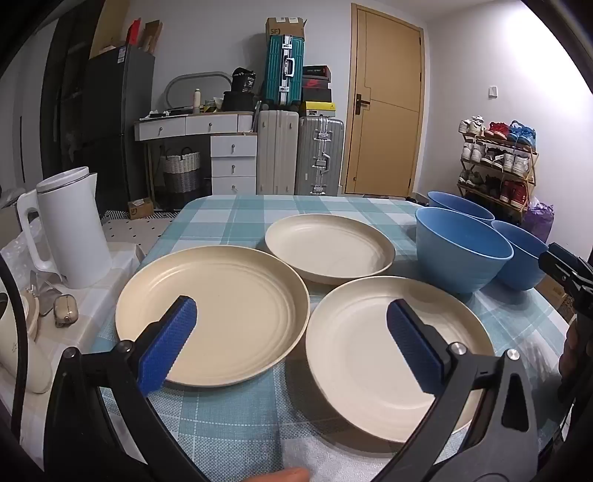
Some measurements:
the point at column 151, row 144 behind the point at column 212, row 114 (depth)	0.4 metres
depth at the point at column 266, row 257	0.3 metres
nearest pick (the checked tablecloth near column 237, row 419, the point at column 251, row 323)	the checked tablecloth near column 237, row 419
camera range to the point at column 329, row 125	1.8 metres
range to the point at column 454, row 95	1.9 metres
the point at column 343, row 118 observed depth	2.4 metres
